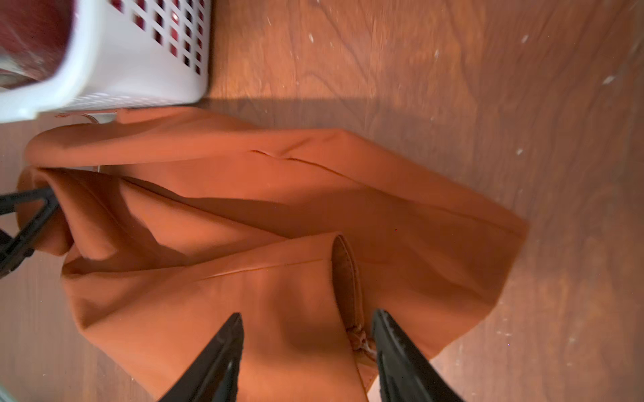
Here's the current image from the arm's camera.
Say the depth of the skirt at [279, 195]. Relative to the camera, the skirt at [279, 195] sits at a depth of 17.8 centimeters.
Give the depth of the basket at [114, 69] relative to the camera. Looking through the camera, the basket at [114, 69] is about 12.9 centimeters away.
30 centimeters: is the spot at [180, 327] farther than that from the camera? No
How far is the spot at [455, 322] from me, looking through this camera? The camera is separated from the spot at [455, 322] by 13.4 centimeters.
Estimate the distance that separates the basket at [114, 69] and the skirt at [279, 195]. Going straight from the basket at [114, 69] to the skirt at [279, 195] covers 12.0 centimeters.
